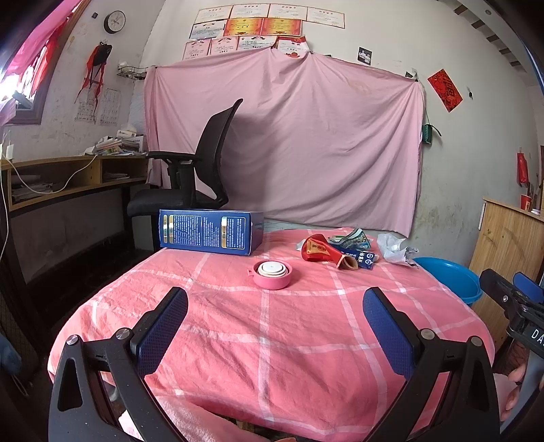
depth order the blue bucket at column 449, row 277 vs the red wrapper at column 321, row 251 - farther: The blue bucket
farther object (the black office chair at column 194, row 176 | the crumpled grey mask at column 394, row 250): The black office chair
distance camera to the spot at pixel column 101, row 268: 104 centimeters
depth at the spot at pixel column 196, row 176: 119 centimeters
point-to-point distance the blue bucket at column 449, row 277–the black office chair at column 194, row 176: 97 centimeters
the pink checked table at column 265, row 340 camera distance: 18 centimeters
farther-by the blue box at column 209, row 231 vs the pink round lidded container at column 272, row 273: 8 centimeters
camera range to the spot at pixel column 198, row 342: 16 centimeters
